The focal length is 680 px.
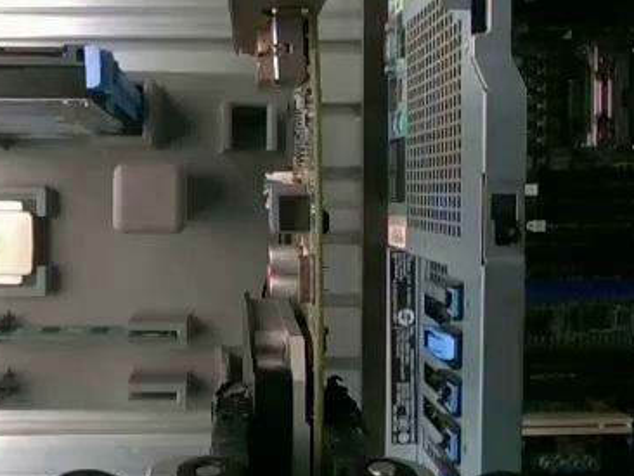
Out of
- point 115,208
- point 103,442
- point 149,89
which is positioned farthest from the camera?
point 103,442

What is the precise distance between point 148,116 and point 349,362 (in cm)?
19.3

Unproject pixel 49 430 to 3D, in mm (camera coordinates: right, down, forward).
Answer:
(-167, 120, 414)

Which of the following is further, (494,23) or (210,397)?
(210,397)

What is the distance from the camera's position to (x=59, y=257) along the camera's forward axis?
1.318ft

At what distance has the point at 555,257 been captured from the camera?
0.425 m

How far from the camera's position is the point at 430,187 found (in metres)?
0.331

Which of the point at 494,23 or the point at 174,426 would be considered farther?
the point at 174,426

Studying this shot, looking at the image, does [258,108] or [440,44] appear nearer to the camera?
[440,44]

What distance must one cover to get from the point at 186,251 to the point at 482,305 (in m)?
0.204

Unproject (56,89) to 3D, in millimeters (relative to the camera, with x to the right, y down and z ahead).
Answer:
(-101, -58, 255)

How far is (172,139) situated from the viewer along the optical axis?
0.407 m

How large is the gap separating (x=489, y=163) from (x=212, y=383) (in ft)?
0.763

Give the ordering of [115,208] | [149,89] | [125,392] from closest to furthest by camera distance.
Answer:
[115,208], [149,89], [125,392]

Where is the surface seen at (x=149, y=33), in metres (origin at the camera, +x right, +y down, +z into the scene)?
(-0.102, -0.125, 0.406)

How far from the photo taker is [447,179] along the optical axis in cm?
30.9

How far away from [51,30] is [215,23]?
10.1cm

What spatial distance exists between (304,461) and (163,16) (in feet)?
1.097

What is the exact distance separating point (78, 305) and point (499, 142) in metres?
0.268

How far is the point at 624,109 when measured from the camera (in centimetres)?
42.3

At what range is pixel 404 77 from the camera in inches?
14.68

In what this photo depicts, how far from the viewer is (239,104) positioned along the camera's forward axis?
0.377 meters

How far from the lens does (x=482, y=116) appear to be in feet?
0.866
